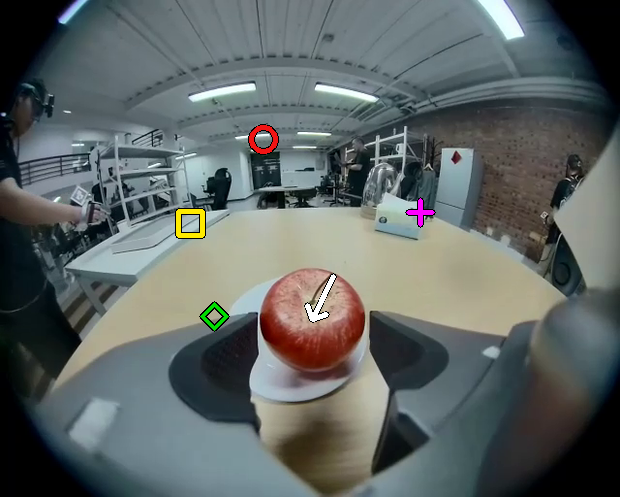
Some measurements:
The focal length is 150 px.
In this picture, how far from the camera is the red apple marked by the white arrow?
7.7 centimeters

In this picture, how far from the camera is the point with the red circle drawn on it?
456.5 centimeters

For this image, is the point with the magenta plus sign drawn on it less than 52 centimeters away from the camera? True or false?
true

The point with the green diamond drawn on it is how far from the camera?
15.2 centimeters

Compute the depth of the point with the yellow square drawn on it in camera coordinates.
50.3 centimeters

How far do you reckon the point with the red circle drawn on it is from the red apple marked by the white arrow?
622.9 centimeters

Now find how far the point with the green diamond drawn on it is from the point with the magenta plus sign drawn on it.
48.3 centimeters

